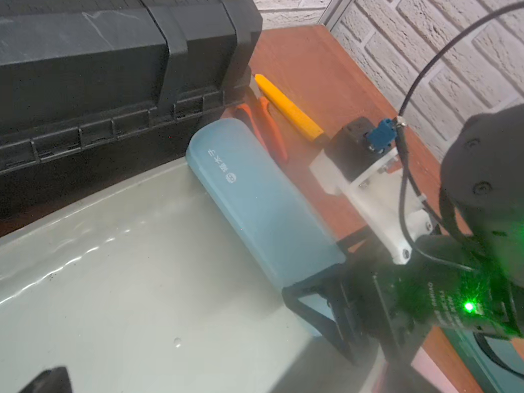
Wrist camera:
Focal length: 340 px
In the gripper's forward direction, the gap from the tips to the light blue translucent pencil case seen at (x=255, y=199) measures 22.1 cm.
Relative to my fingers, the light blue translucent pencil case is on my right.
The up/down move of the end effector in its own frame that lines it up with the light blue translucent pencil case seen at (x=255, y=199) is 6.8 cm down.
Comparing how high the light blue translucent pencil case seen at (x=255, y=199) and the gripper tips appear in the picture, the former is higher.
